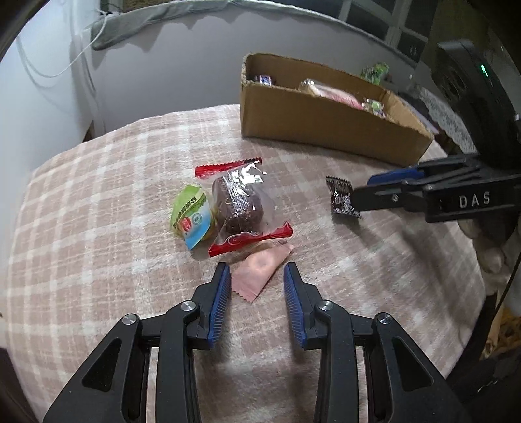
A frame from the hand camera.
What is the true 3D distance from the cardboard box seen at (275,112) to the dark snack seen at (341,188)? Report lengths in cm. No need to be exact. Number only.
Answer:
9
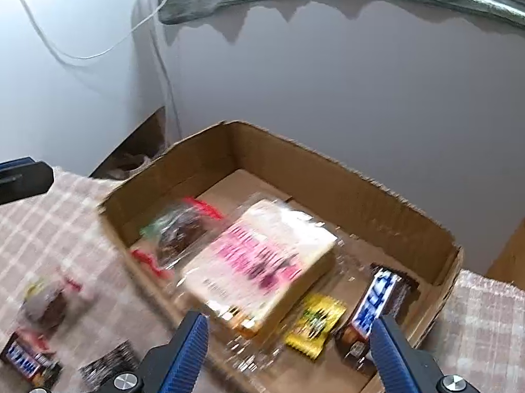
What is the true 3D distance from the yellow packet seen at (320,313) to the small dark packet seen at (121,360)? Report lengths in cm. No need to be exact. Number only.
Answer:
16
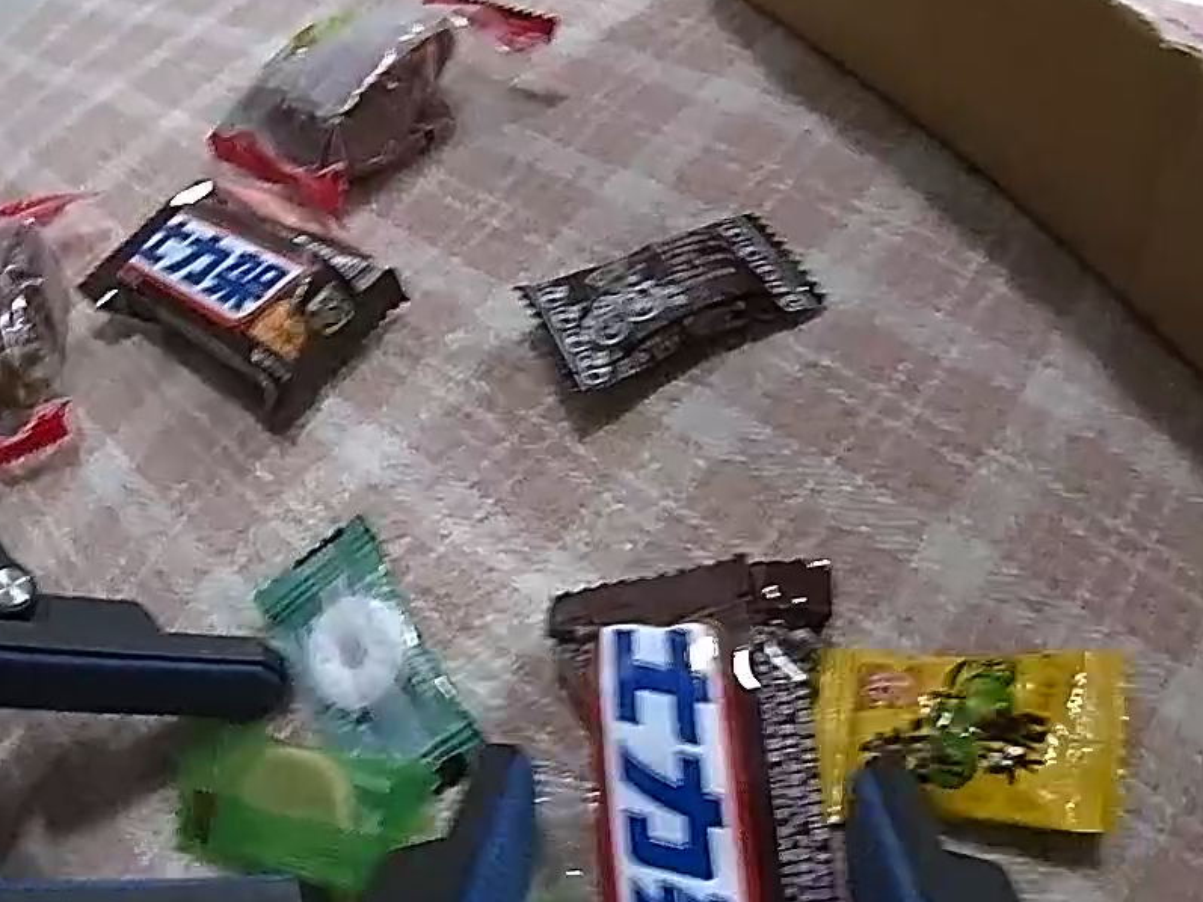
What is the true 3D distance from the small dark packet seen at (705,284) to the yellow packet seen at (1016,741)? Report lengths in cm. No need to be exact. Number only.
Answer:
10
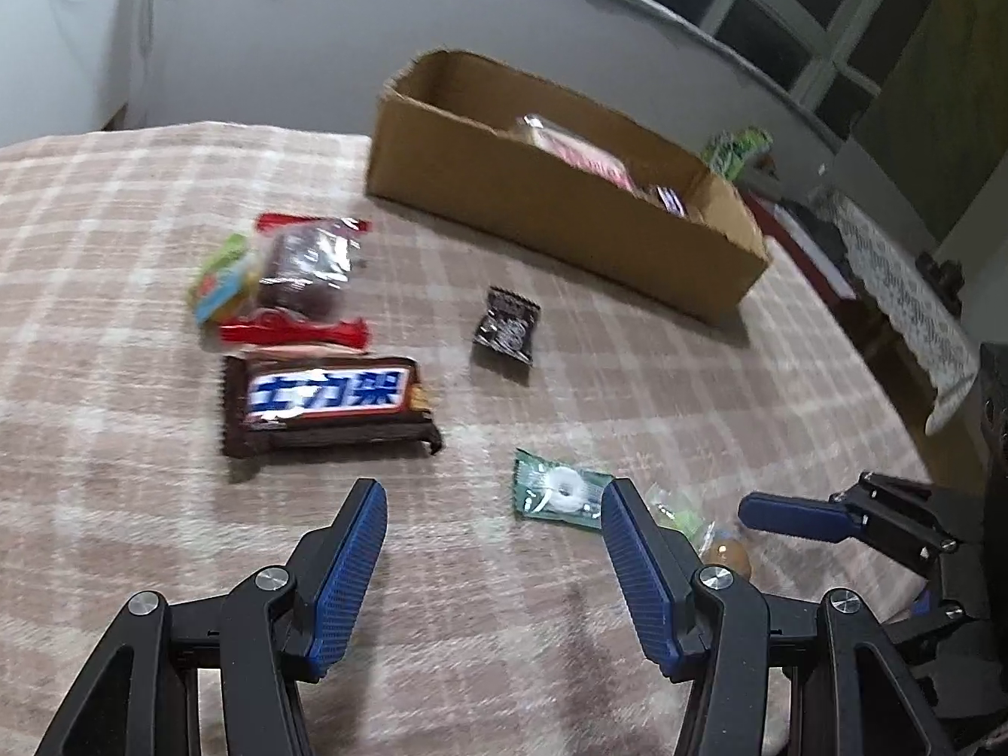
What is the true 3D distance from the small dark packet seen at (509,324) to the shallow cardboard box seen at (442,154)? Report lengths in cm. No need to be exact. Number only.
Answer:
10
